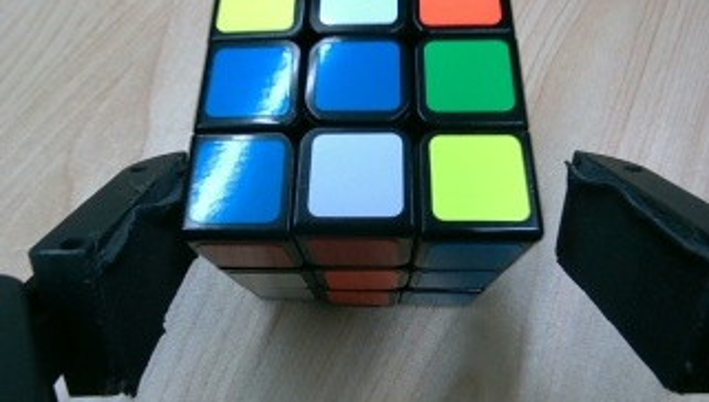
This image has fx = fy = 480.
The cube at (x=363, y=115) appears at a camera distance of 7.5 cm.
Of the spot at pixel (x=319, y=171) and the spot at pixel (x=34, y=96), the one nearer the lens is the spot at pixel (x=319, y=171).
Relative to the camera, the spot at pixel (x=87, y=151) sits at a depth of 14.5 cm.
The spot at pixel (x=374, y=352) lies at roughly 11.9 cm from the camera.
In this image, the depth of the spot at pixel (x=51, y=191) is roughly 14.0 cm.
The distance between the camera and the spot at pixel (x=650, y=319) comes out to 7.5 cm.
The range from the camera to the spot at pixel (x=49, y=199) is 13.9 cm.
